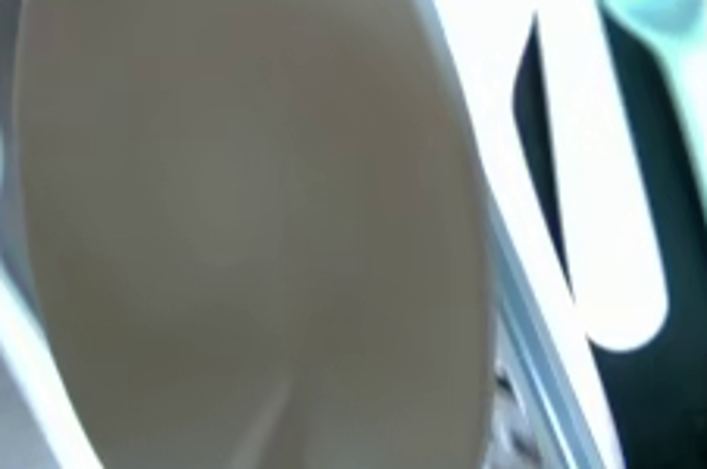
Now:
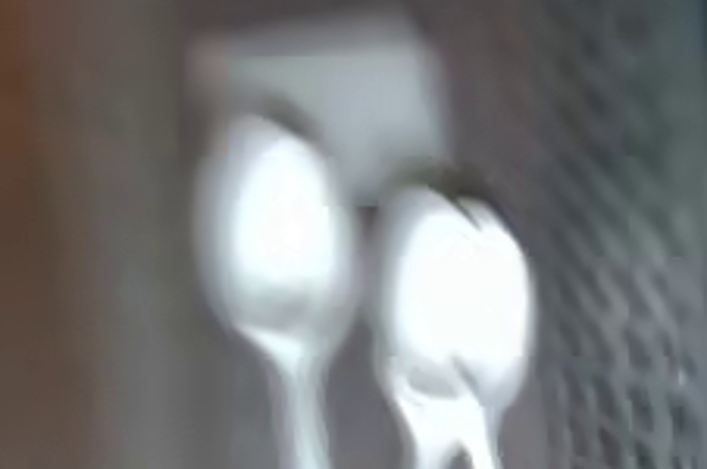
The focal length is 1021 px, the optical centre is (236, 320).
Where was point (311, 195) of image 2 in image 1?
out of view
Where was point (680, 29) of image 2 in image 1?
out of view
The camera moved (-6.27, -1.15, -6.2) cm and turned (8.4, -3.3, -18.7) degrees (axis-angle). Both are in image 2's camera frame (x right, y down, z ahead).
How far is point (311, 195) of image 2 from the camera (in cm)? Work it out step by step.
Same point in image 1: out of view, so can't triangulate
Depth ≈ 30.1 cm
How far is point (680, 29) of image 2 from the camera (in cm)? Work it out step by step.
Same point in image 1: out of view, so can't triangulate
Depth ≈ 23.2 cm
